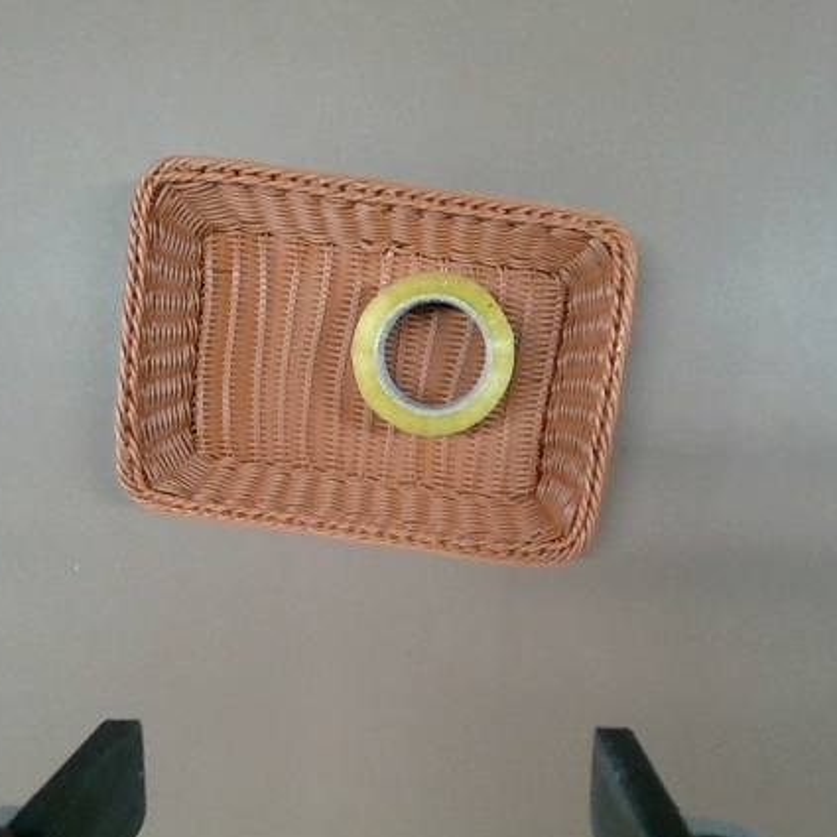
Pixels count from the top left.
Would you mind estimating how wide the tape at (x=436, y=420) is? 11.8 cm
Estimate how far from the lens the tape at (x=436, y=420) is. 56.2 cm
